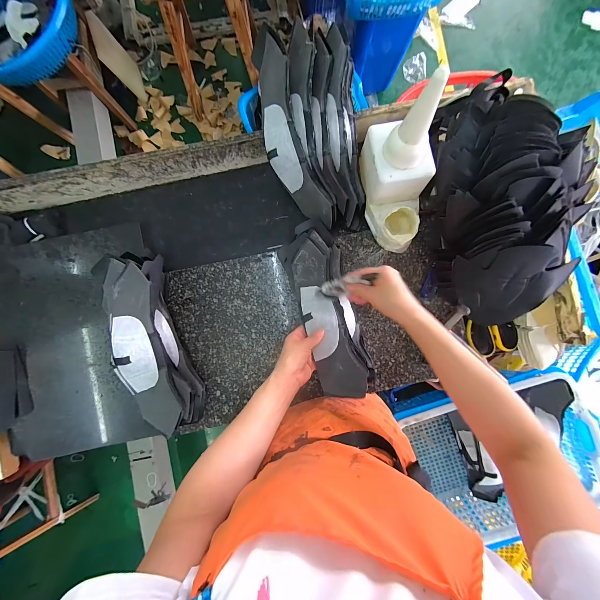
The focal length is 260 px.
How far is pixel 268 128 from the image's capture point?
1.591 feet

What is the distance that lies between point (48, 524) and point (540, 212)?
1927mm

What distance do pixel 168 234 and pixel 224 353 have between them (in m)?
0.293

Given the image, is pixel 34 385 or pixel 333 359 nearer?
pixel 333 359

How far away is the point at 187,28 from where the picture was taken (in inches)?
47.64

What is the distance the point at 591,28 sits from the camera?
1.409 meters

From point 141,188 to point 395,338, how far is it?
654 millimetres

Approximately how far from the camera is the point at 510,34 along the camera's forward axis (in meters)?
1.397

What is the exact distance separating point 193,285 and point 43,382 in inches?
15.51

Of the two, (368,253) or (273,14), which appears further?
(273,14)

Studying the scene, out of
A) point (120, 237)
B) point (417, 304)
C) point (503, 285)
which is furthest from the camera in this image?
point (120, 237)

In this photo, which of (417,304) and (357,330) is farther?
(357,330)

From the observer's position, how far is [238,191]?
1.955 feet

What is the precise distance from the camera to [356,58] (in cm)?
117.2

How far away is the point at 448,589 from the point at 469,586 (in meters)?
0.019

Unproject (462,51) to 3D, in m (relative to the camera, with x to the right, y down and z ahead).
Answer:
(0.876, -1.340, 1.423)

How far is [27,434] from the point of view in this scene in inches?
22.62

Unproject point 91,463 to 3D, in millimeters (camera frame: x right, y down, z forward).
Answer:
(-1066, 837, 1352)

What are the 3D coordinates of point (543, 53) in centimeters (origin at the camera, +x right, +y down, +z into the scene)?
(129.3, -131.1, 140.7)

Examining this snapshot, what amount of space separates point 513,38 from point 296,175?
6.024 feet

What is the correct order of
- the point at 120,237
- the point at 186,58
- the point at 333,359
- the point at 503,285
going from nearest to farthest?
1. the point at 333,359
2. the point at 503,285
3. the point at 120,237
4. the point at 186,58

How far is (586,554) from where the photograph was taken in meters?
0.198

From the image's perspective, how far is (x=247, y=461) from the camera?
35.7 cm
